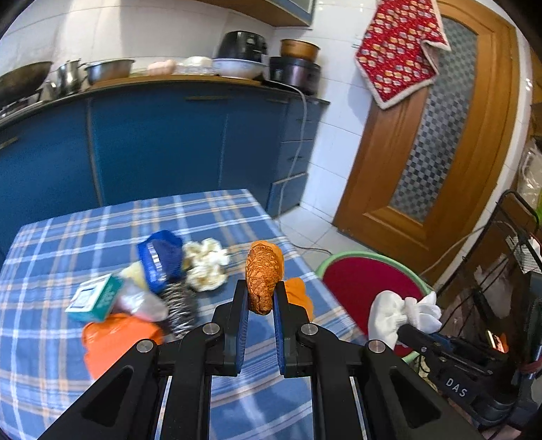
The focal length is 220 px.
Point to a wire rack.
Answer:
(507,271)

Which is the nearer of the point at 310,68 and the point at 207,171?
the point at 207,171

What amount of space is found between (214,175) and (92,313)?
2.412 ft

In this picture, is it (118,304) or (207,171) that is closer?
(118,304)

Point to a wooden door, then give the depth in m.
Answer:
[426,131], 0.873 m

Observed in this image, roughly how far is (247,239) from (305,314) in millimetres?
267

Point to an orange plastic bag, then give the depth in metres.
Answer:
(264, 275), 0.115 metres

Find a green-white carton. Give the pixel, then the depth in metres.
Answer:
(95,300), 0.145 metres

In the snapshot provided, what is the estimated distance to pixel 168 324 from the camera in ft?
0.600

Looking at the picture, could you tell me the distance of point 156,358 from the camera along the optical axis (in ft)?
0.191

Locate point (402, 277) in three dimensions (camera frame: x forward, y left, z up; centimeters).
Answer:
(38.5, -27.9, -11.8)

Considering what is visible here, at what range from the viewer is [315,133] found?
132.1 centimetres

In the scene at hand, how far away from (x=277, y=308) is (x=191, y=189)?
748 mm

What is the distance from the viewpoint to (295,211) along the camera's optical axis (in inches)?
60.93

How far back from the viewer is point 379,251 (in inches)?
50.72

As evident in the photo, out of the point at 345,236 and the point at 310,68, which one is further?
the point at 345,236

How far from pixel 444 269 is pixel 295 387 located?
1.415m

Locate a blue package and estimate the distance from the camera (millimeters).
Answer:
(162,259), 216 millimeters

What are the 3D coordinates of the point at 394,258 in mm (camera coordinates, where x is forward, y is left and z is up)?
(1240, -805, -244)

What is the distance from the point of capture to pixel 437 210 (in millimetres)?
986

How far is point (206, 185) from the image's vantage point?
2.682ft

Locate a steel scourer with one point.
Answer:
(179,307)

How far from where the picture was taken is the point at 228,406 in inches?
5.66
